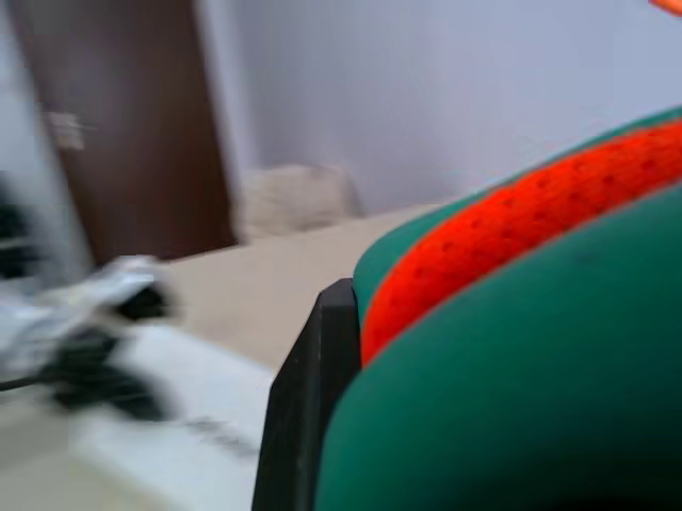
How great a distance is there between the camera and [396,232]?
85mm

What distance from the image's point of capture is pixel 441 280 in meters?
0.063

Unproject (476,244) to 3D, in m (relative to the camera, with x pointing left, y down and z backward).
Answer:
(-0.021, -0.002, -0.062)

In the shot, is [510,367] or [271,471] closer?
[510,367]

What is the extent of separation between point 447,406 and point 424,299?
0.060 ft

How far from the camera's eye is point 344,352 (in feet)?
0.234

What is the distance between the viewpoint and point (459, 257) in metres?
0.063

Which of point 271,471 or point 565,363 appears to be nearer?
point 565,363

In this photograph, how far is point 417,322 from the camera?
6.2 centimetres

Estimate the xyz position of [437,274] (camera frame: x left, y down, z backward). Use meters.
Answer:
(-0.015, 0.003, -0.064)

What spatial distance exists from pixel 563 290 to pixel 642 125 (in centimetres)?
3.2

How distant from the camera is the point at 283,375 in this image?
0.077 metres

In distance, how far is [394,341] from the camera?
0.062 metres

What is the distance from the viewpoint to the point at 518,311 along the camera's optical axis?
0.164 ft

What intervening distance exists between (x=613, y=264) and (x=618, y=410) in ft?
0.054

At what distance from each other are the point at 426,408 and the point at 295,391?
1.09 inches

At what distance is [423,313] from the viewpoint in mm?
64

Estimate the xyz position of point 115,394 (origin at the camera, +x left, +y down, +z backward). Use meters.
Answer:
(0.174, 0.111, -0.331)

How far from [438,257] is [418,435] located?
0.026 m
